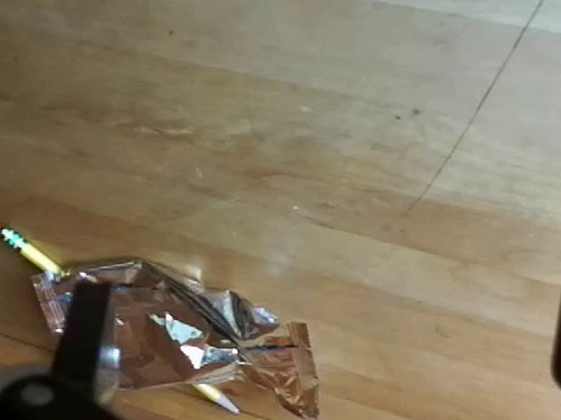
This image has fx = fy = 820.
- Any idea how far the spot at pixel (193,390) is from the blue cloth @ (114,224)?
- not visible
